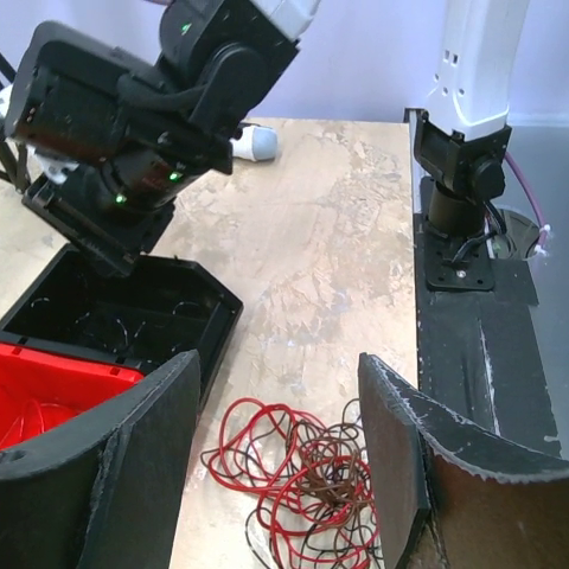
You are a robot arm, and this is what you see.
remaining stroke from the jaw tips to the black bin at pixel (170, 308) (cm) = 22
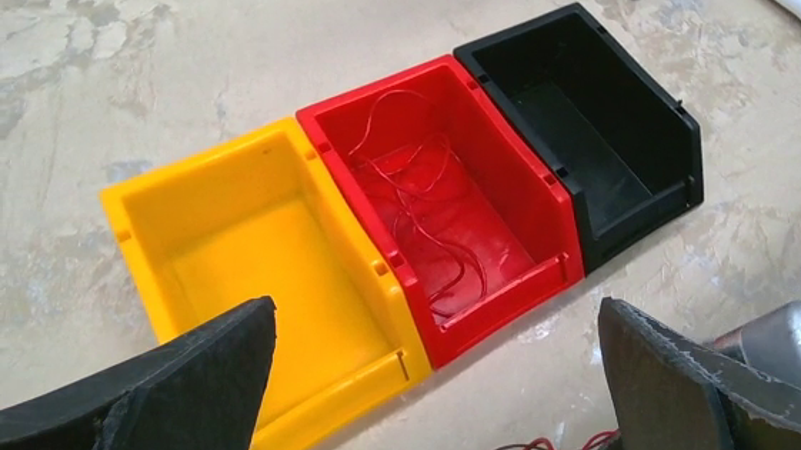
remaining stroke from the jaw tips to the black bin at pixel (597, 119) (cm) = 29
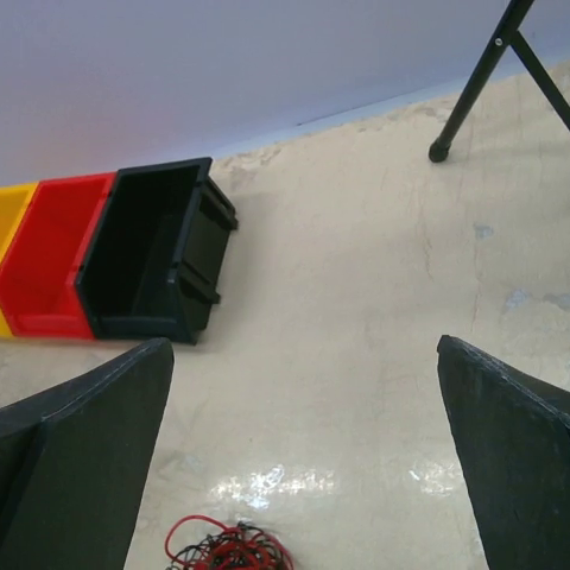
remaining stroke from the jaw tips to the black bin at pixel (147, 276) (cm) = 27
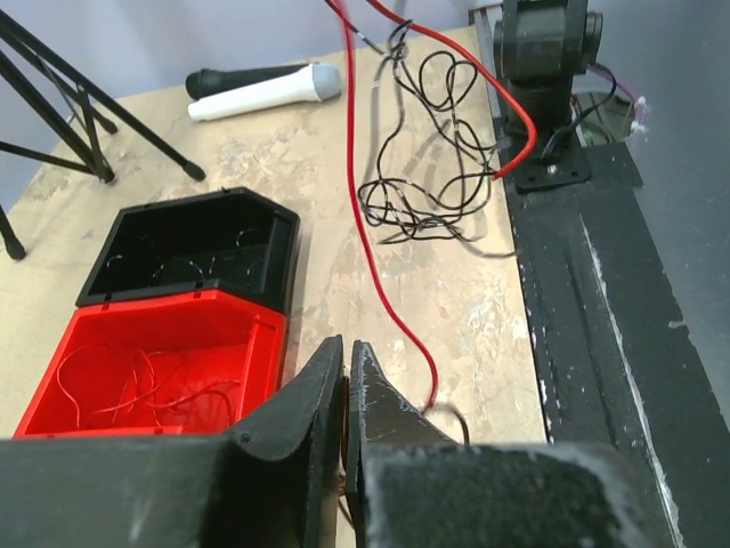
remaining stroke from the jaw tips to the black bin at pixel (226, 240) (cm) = 27
